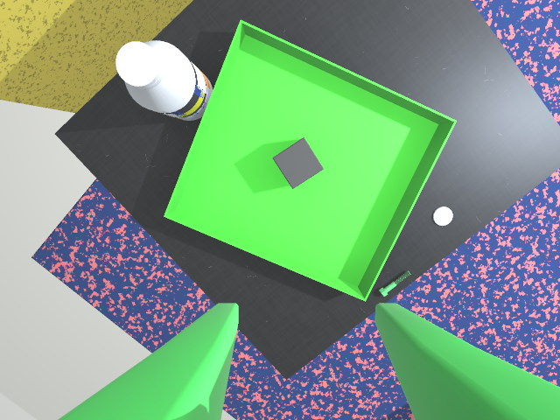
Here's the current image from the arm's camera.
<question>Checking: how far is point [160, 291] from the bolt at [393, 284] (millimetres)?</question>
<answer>276</answer>
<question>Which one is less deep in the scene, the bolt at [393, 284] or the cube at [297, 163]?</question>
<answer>cube</answer>
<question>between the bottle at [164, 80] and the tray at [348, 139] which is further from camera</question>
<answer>tray</answer>
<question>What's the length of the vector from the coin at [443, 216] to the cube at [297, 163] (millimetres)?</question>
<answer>184</answer>
